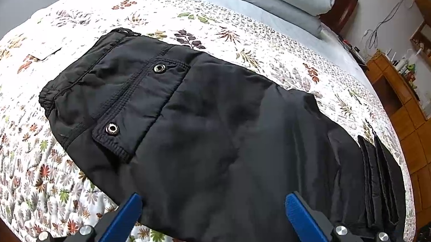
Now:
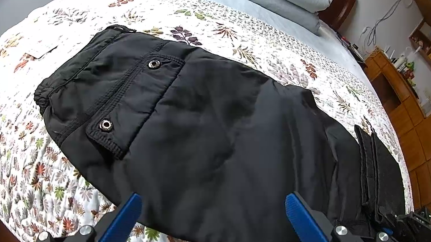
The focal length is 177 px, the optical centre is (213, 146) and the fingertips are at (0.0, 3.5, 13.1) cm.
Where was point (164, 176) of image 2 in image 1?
[171, 181]
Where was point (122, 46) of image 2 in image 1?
[127, 49]
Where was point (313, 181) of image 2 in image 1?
[317, 185]
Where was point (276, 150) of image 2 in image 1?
[281, 154]
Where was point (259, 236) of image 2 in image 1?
[264, 240]
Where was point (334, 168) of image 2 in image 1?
[336, 172]
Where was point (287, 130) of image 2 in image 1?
[291, 134]
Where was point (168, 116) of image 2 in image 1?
[174, 121]
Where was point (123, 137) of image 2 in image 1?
[130, 141]
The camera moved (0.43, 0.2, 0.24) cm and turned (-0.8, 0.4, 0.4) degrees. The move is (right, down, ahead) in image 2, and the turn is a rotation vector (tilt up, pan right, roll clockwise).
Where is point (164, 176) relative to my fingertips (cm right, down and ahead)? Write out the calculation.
Same point in image 1: (171, 181)
Lens distortion: small
Corrected for the turn = (171, 181) rotated by (0.8, -0.4, -0.4) degrees = (170, 179)
Parallax in x = 170 − 164 = 6 px, too small to triangulate
Depth by eye ≈ 13.9 cm
Right of the camera ≈ -4.0 cm
Down from the camera ≈ 2.4 cm
From the fingertips = (right, down, depth) − fingertips = (-4.0, 2.4, 13.9) − (0.0, 3.5, 13.1) = (-4.0, -1.1, 0.8) cm
Between the fingers? maybe
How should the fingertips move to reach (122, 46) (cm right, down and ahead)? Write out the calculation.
Same point in image 1: (127, 49)
Lens distortion: too large to triangulate
Depth by eye ≈ 17.0 cm
Right of the camera ≈ -11.1 cm
Down from the camera ≈ -12.3 cm
From the fingertips = (right, down, depth) − fingertips = (-11.1, -12.3, 17.0) − (0.0, 3.5, 13.1) = (-11.1, -15.8, 3.9) cm
Between the fingers? no
